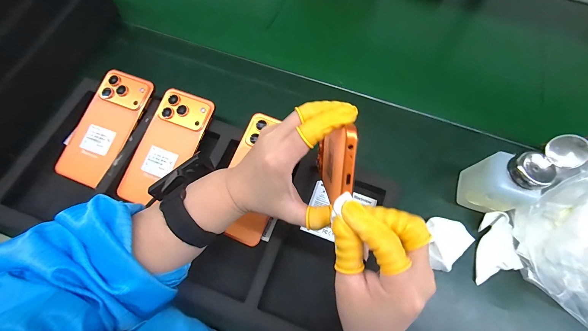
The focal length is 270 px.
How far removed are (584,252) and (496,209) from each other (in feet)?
0.280

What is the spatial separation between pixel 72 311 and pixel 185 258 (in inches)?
3.56

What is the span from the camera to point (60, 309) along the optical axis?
0.194 m

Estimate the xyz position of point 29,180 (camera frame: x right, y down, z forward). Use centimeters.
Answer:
(-35.5, 2.1, 36.3)

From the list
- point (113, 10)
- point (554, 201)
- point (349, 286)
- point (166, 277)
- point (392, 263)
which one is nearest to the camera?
point (392, 263)

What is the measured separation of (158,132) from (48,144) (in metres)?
0.157

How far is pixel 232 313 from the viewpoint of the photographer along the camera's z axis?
294 millimetres

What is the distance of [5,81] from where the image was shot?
0.363 meters

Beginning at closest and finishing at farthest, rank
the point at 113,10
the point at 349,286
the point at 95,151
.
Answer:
the point at 349,286 < the point at 95,151 < the point at 113,10

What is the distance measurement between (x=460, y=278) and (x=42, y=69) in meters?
0.641

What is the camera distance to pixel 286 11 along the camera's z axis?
825mm

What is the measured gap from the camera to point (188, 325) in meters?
0.266

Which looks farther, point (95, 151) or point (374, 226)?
point (95, 151)

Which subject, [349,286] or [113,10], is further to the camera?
[113,10]

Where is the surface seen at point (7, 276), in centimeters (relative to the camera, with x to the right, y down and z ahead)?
(-21.6, 8.4, 20.4)

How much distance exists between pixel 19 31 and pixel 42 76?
0.059m

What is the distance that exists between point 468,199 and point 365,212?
0.791ft

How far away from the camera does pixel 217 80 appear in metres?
0.445

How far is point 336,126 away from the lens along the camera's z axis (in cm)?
19.7

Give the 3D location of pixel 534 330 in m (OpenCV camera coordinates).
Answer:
(0.283, 0.193, 0.318)

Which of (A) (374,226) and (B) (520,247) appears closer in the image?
(A) (374,226)

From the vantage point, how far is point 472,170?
0.351 m

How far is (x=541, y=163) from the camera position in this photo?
285 mm
